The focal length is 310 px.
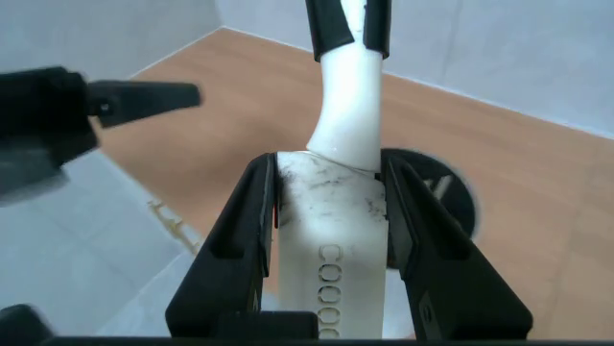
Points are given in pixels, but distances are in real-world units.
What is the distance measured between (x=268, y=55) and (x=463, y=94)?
579 mm

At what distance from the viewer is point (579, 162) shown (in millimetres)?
562

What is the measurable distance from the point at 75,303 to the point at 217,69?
0.961 meters

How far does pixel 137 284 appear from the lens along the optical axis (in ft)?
4.177

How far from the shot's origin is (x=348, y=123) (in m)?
0.130

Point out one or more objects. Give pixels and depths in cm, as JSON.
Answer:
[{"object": "knife", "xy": [345, 231], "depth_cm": 12.6}]

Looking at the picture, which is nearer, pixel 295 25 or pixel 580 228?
pixel 580 228

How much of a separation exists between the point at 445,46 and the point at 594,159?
0.351 m

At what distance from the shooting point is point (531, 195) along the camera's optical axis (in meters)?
0.526

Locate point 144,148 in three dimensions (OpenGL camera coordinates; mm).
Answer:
(-379, 58, -732)

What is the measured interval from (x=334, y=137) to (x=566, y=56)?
0.645 metres

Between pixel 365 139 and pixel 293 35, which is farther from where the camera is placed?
pixel 293 35

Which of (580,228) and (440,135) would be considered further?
(440,135)

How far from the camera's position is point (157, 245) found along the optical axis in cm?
126.4

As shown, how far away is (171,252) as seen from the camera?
1330mm

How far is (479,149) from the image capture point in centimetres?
61.0

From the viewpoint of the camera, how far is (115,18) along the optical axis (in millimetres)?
824

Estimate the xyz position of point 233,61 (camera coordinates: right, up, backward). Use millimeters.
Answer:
(-227, 352, -980)
